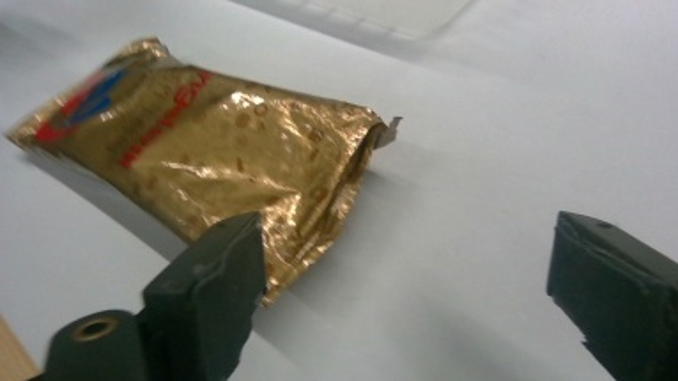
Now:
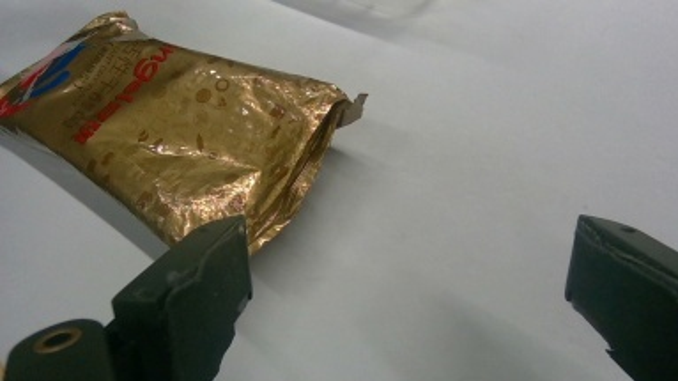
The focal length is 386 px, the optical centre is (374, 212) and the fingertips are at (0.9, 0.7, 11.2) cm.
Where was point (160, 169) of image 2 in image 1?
[203, 192]
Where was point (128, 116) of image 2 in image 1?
[170, 140]
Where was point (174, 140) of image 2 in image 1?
[215, 164]
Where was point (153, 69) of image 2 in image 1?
[192, 95]
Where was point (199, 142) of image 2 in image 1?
[239, 165]
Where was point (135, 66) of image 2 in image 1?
[175, 92]
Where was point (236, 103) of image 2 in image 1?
[275, 128]
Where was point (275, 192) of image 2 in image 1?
[315, 213]
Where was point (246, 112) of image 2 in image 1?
[285, 136]
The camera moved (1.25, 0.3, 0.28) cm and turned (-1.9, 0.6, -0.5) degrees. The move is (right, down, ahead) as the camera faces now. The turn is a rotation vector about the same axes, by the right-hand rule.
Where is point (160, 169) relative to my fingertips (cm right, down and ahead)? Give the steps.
In image 1: (203, 192)
Lens distortion: small
With the camera's turn undone = (203, 192) rotated by (1.9, -0.6, 0.5) degrees = (198, 177)
Shift in x = 198 - 160 = 38 px
Pixels from centre = 198 - 374 = -176 px
Depth = (focal length * move right - pixels from centre * move ahead) / shift = (386 * 1.25 - (-176) * 0.28) / 38 = (482.5 - (-49.28)) / 38 = 531.78 / 38 = 14.0 cm
Right of the camera = (x - centre x) * depth / focal length = (160 - 374) * 14.0 / 386 = -7.8 cm
Down from the camera = (y - centre y) * depth / focal length = (169 - 212) * 14.0 / 386 = -1.6 cm
From the fingertips = (right, down, depth) - fingertips = (-7.8, -1.6, 14.0) - (0.9, 0.7, 11.2) = (-8.7, -2.3, 2.8) cm
Between the fingers? no
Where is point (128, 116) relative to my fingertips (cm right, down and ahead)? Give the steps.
In image 1: (170, 140)
Lens distortion: small
With the camera's turn undone = (170, 140) rotated by (1.9, -0.6, 0.5) degrees = (164, 124)
Shift in x = 164 - 128 = 36 px
Pixels from centre = 164 - 374 = -210 px
Depth = (focal length * move right - pixels from centre * move ahead) / shift = (386 * 1.25 - (-210) * 0.28) / 36 = (482.5 - (-58.8)) / 36 = 541.3 / 36 = 15.0 cm
Right of the camera: about -9.7 cm
Down from the camera: about -3.8 cm
From the fingertips = (right, down, depth) - fingertips = (-9.7, -3.8, 15.0) - (0.9, 0.7, 11.2) = (-10.6, -4.5, 3.8) cm
Between the fingers? no
